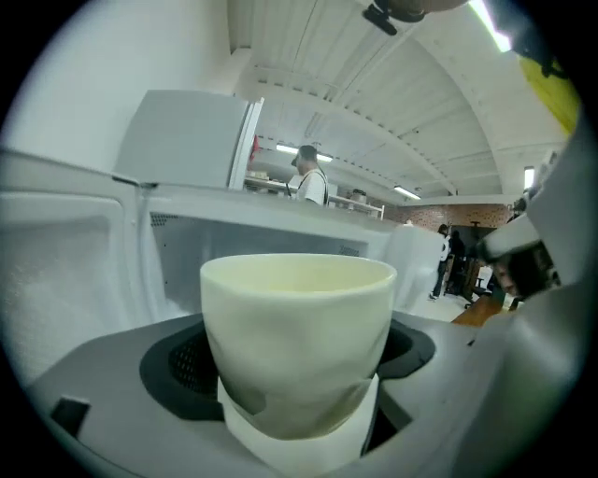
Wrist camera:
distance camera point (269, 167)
364.2 centimetres

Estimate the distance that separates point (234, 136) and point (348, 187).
409.0 centimetres

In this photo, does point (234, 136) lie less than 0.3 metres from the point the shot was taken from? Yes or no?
No

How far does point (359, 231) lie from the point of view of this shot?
16.5 centimetres

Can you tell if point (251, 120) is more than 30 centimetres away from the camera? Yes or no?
Yes

